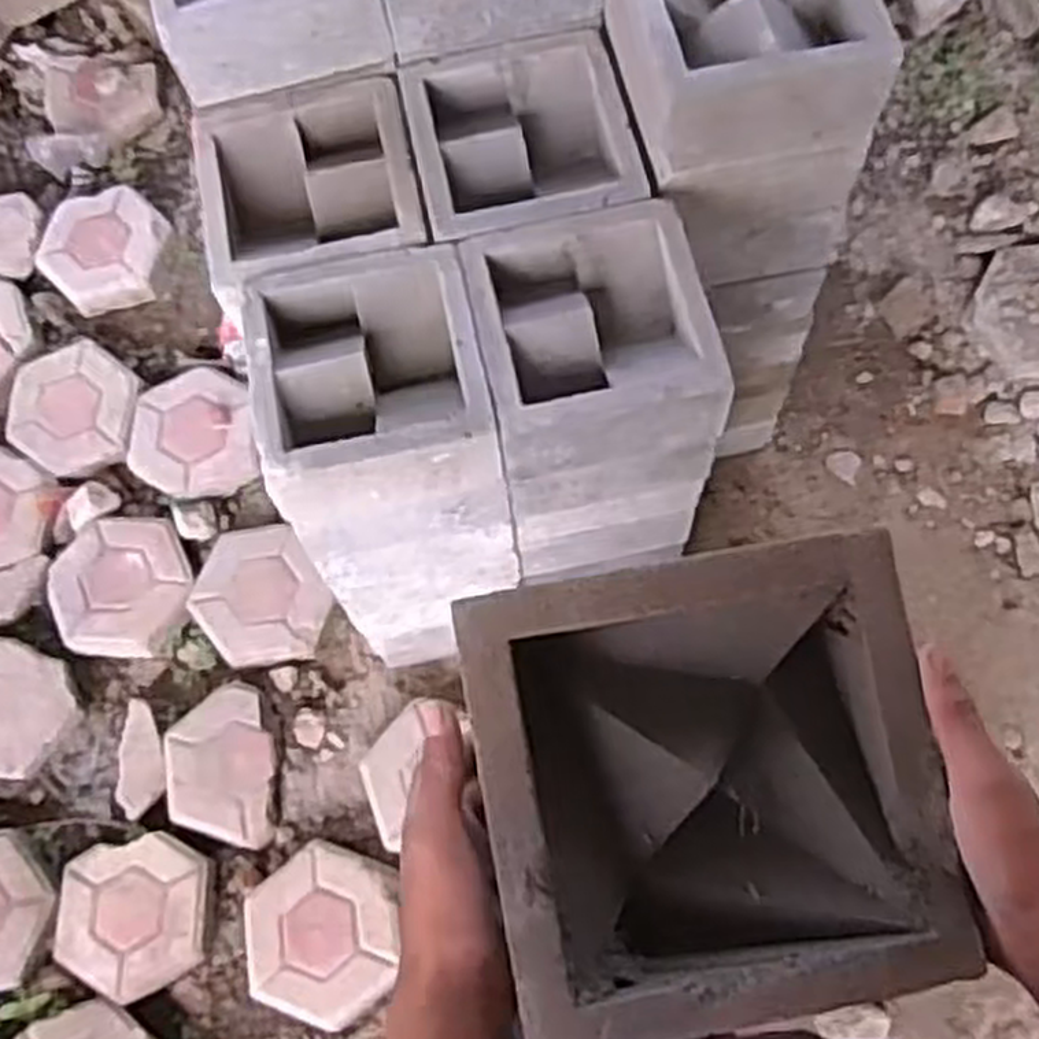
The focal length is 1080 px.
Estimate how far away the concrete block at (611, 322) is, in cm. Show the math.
Edges: (573, 216), (627, 457)
Real span ≈ 22.3 cm
Span in pixels = sqrt((627 - 573)^2 + (457 - 216)^2) = 247 px
Distance from the camera = focal length * real span / span in pixels = 1080 * 22.3 / 247 = 97.5 cm
